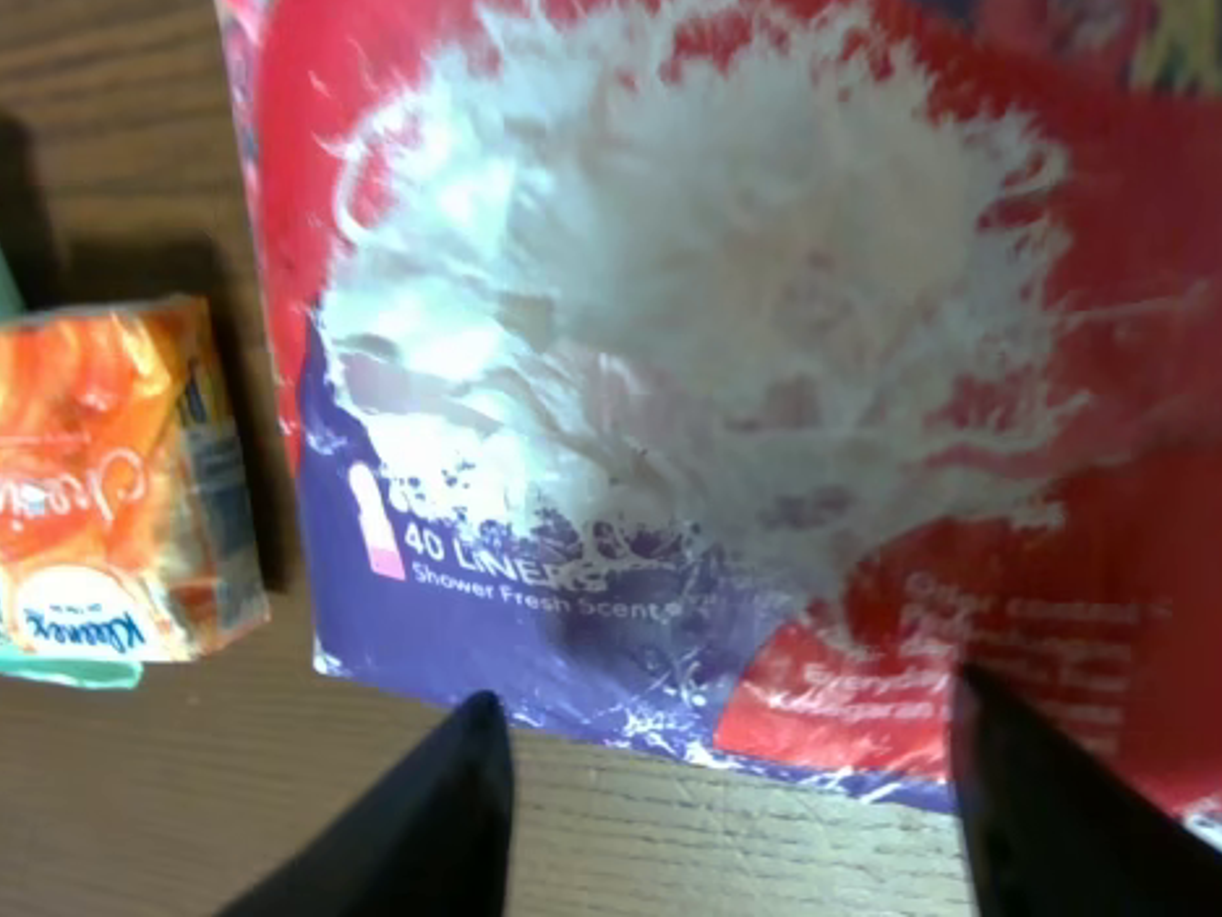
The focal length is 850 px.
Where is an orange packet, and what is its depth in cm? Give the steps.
Location: (82, 393)
Endpoints: (63, 312), (146, 660)
Apparent size = √((146 − 63)² + (660 − 312)²) = 358 px
True size ≈ 7.1 cm
Distance from the camera = focal length × true size / apparent size = 850 × 7.1 / 358 = 16.9 cm
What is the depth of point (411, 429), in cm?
9.8
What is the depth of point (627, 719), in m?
0.104
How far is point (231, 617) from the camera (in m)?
0.181
